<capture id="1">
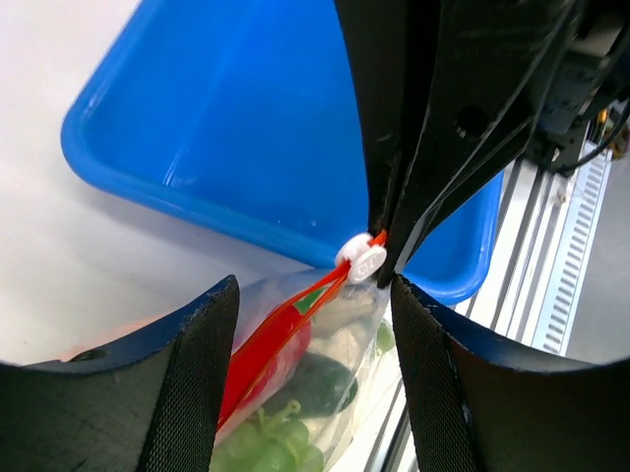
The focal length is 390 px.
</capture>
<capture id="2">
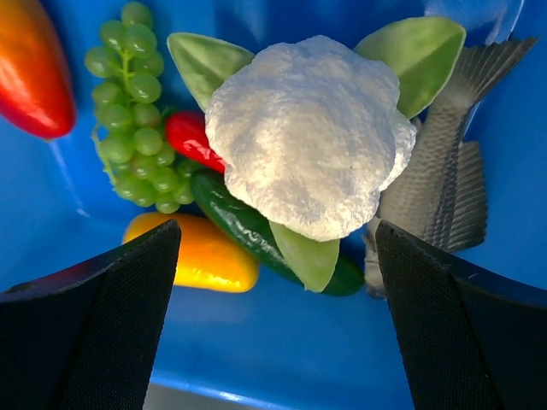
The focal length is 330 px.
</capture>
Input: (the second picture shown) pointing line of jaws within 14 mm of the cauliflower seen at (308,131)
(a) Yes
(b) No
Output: b
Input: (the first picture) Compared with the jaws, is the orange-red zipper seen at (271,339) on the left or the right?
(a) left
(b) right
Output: a
